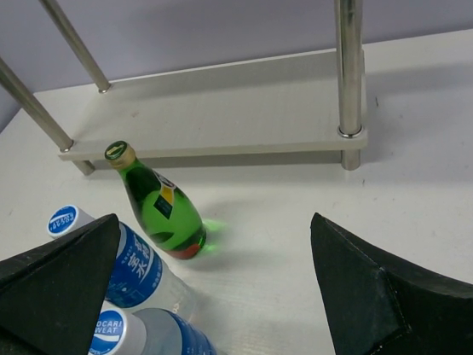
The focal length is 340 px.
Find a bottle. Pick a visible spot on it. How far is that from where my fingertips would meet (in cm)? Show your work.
Where the fingertips would meet: pixel (213, 224), depth ≈ 14.9 cm
Bottle: pixel (165, 213), depth ≈ 37.4 cm
Ahead = object depth − fingertip depth = 37.4 − 14.9 = 22.5 cm
Right of the fingertips ≈ -6.1 cm
Down from the fingertips ≈ 1.6 cm
Total distance = √(ahead² + right² + down²) = √(22.5² + (-6.1)² + 1.6²) = 23.4 cm
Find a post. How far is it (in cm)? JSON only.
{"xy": [346, 15], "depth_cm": 30.3}
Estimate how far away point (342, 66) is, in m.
0.34
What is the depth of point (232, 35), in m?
0.67
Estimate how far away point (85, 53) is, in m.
0.61
